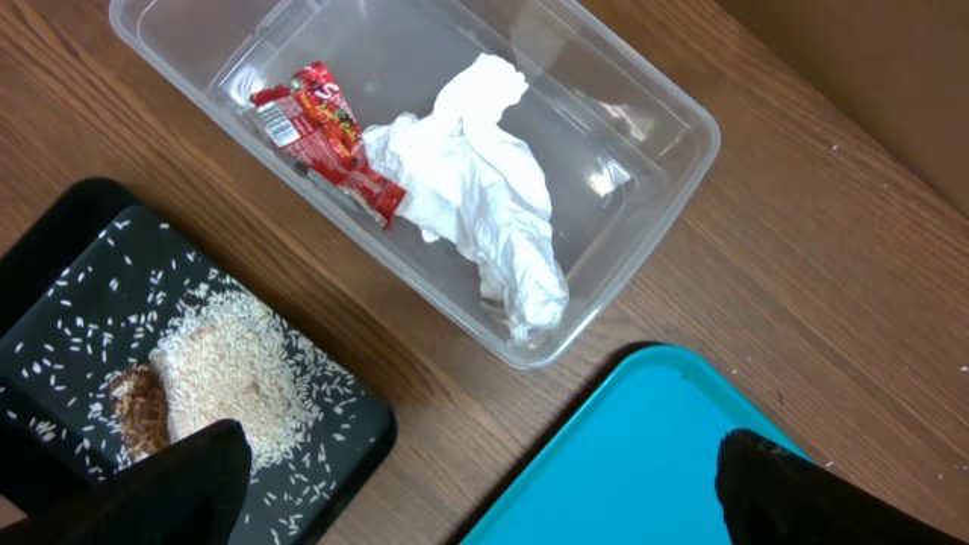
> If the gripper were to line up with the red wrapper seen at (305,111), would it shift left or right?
Hmm, left.
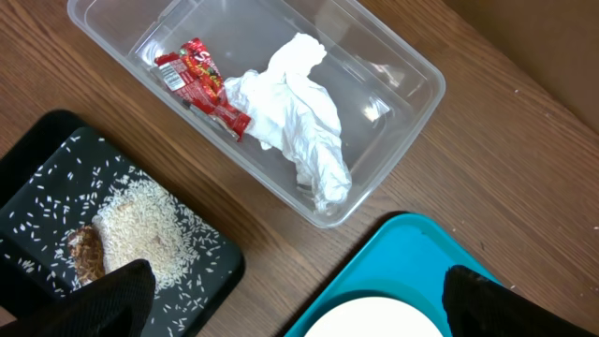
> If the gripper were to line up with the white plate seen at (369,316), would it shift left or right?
Hmm, right.
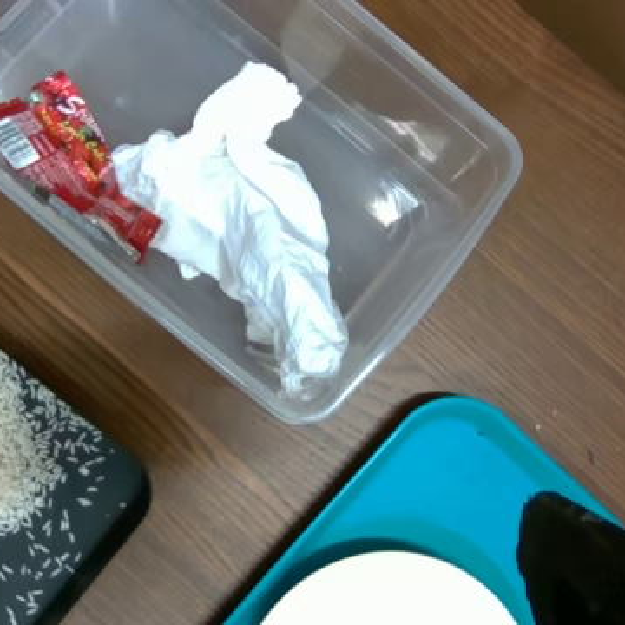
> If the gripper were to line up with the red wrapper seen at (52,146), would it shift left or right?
Hmm, left.
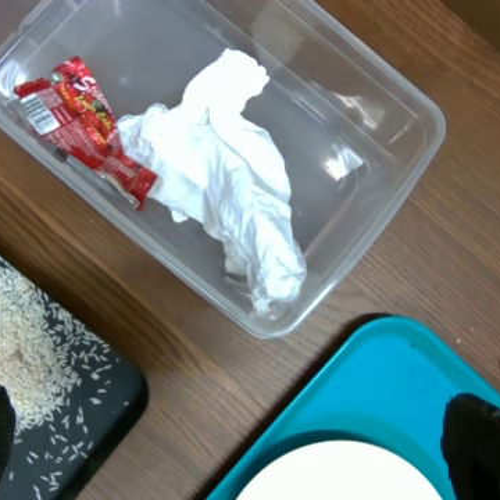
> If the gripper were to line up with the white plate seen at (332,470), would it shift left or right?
Hmm, right.
